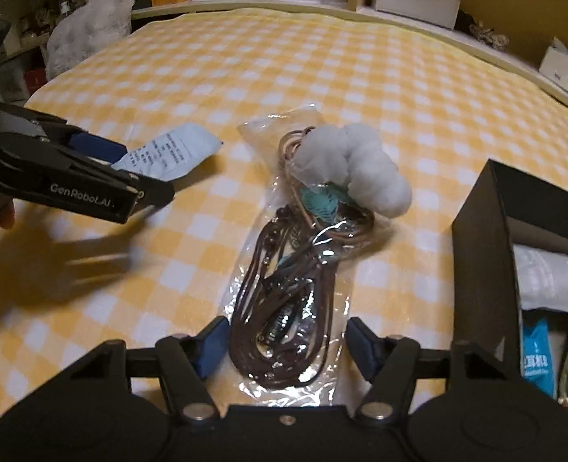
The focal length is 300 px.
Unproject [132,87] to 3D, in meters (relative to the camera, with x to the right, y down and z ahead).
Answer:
(-0.184, -0.177, 0.306)

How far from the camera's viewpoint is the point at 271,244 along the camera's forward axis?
0.622ft

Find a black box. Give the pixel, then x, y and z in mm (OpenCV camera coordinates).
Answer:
[484,260], at (115, 15, 146)

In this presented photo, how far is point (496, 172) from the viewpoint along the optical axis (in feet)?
0.537

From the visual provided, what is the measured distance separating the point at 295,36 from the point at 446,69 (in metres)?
0.233

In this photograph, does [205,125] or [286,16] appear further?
[286,16]

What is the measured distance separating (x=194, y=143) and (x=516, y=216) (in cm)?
25.4

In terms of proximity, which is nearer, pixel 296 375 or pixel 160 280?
pixel 296 375

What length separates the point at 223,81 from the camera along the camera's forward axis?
306 mm

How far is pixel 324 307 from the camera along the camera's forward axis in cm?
15.7

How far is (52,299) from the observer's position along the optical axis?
0.530ft

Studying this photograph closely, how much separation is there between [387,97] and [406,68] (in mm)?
100

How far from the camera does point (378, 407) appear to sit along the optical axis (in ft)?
0.176

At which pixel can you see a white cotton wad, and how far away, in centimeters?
[356,169], 16.7 centimeters

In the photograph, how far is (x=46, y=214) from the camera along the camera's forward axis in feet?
0.666

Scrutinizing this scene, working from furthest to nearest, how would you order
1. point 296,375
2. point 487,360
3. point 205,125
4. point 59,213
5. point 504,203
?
point 205,125
point 59,213
point 504,203
point 296,375
point 487,360

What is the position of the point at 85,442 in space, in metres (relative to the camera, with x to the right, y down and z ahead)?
(-0.037, 0.038, 0.036)

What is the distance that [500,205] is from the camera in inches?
5.45

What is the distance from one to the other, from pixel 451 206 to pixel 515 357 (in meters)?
0.154
